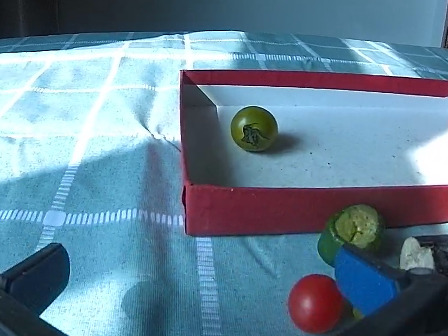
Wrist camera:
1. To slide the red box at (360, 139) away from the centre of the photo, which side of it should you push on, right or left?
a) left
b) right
a) left
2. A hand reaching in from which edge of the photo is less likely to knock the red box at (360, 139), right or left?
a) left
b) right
a) left
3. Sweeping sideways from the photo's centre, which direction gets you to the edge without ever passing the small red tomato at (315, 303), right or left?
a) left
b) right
a) left
